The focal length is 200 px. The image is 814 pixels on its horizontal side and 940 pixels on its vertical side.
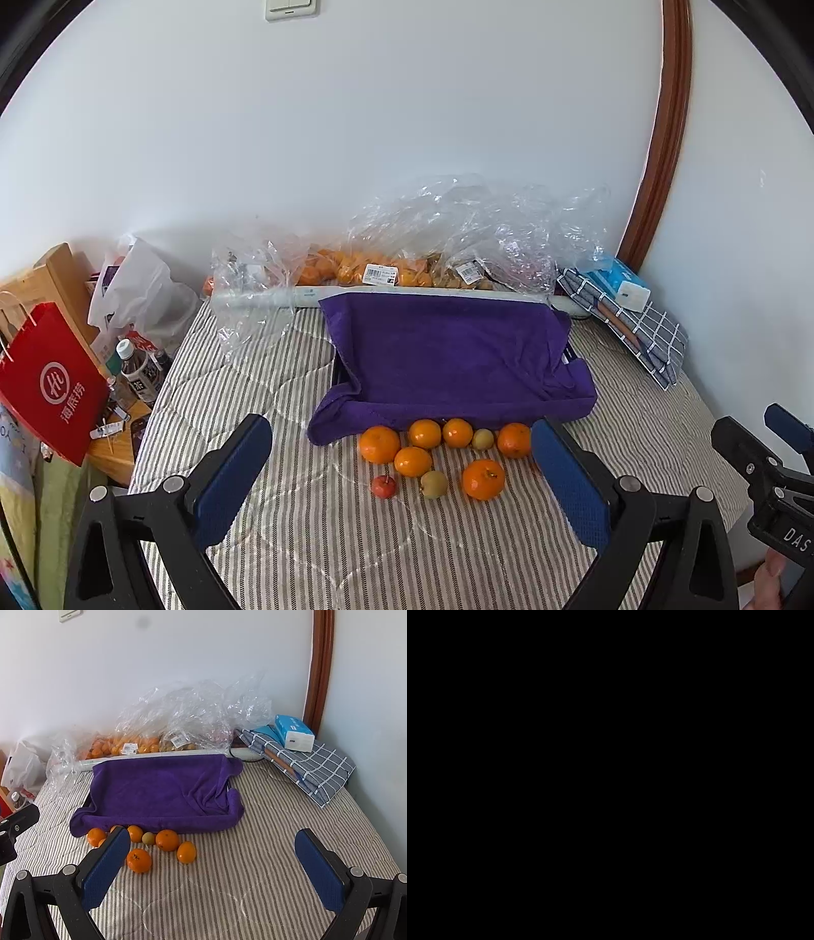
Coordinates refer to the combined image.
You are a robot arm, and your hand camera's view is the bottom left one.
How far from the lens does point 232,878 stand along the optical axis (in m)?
0.283

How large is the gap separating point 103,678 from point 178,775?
0.411 meters

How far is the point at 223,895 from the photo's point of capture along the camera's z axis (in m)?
0.261

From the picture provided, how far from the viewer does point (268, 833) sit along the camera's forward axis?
347 millimetres

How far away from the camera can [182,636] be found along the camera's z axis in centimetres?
47.1

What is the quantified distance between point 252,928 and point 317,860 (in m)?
0.228

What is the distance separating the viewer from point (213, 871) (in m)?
0.296

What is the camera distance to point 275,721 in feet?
2.006

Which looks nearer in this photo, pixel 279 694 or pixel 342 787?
pixel 342 787

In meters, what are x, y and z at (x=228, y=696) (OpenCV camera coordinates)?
(0.061, -0.198, 0.458)

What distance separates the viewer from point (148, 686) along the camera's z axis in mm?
559

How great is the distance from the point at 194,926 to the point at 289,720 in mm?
585

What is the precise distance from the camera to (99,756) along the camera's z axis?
56.9 centimetres

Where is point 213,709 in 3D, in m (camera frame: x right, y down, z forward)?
(0.026, -0.180, 0.515)

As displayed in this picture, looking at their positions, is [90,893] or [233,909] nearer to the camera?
[90,893]

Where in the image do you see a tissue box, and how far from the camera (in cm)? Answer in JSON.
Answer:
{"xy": [294, 733], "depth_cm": 48.3}
